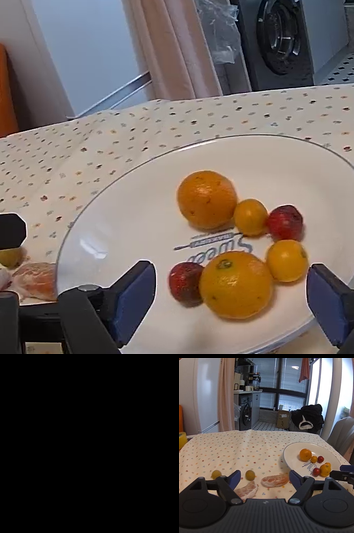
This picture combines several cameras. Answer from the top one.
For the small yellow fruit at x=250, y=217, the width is 0.9 inches.
